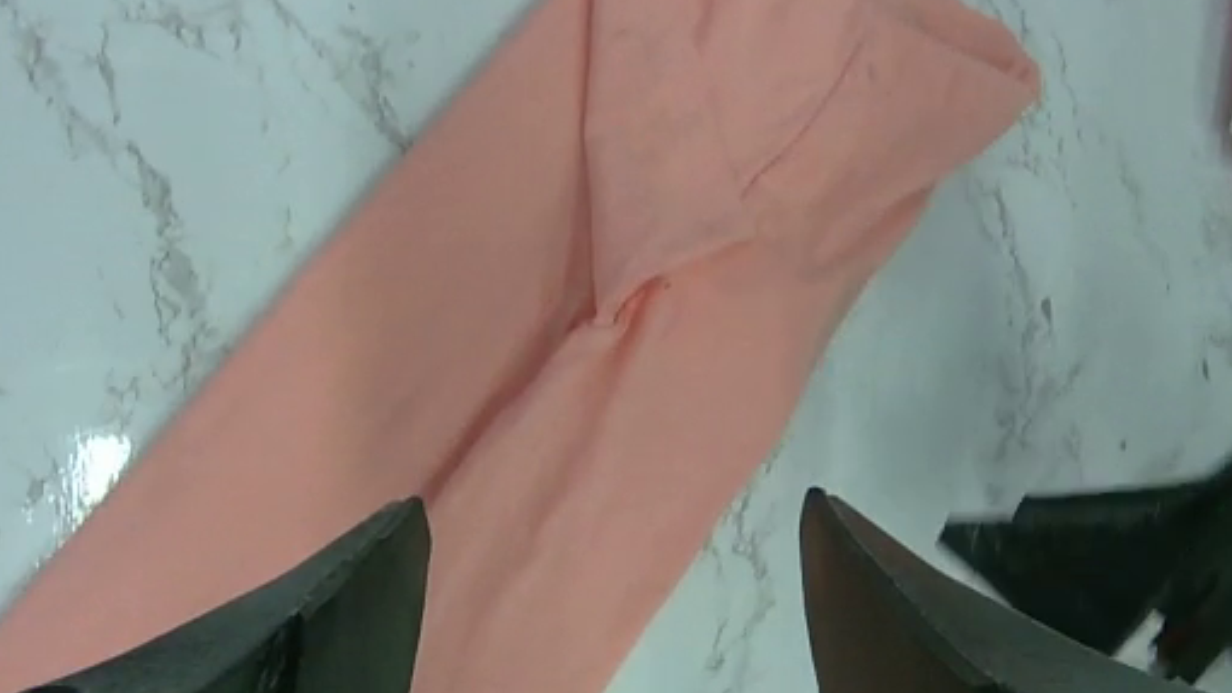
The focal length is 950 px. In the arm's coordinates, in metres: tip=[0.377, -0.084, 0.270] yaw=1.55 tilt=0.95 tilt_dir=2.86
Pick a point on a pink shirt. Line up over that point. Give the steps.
Pink shirt: pixel (561, 334)
Going straight down, the gripper lands at: (401, 461)
Error right in the picture: about 0.070 m
Error up in the picture: about 0.054 m
Picture right, in the arm's axes = (cos(yaw), sin(yaw)) = (cos(1.55), sin(1.55)) = (0.021, 1.000)
Picture up, in the arm's axes = (-sin(yaw), cos(yaw)) = (-1.000, 0.021)
Move = error right * picture right + error up * picture up = 0.070 * (0.021, 1.000) + 0.054 * (-1.000, 0.021) = (-0.053, 0.071) m
Goal = tip + move = (0.377, -0.084) + (-0.053, 0.071) = (0.324, -0.013) m
Distance to move = sqrt((-0.053)^2 + 0.071^2) = 0.089 m
Lined up before the move (within 0.02 m)? 0.089 >= 0.02, so no
